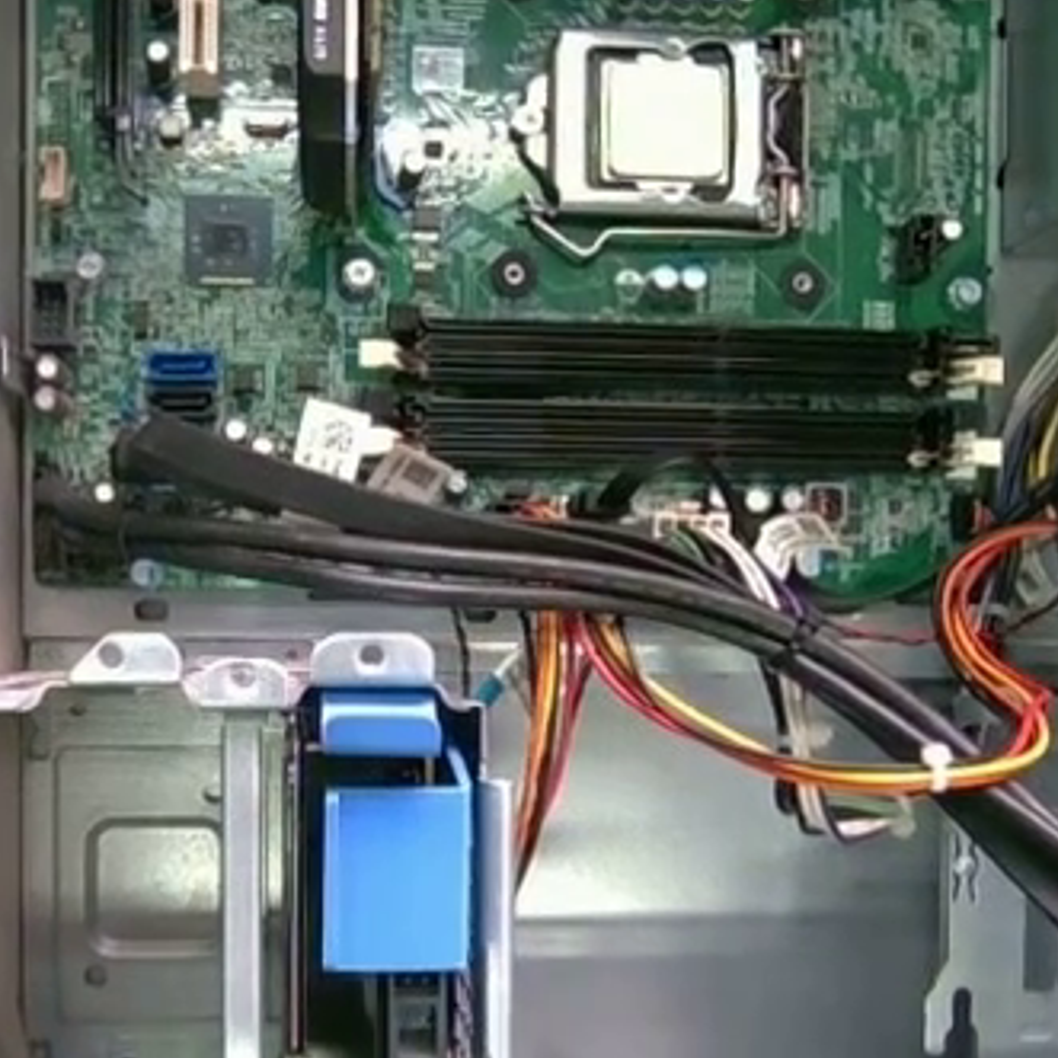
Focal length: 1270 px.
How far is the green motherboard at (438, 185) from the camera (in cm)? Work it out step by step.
Physical size ≈ 24.2 cm
Edge pixels: (36, 185), (986, 185)
Size in the image = 986 - 36 = 950 px
Distance = focal length × physical size / size in the image = 1270 × 24.2 / 950 = 32.4 cm
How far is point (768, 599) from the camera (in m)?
0.272
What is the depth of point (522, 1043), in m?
0.338
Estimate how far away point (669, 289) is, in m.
0.318
